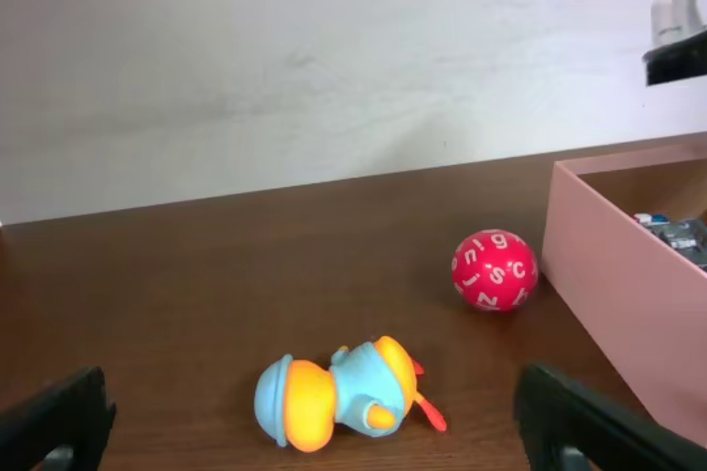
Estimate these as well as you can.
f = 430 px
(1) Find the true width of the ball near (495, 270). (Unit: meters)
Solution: Approx. 0.06m
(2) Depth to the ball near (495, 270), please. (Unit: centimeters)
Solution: Approx. 32cm
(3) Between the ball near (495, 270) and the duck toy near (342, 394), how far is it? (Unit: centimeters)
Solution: Approx. 15cm
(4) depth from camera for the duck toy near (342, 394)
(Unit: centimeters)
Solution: Approx. 25cm
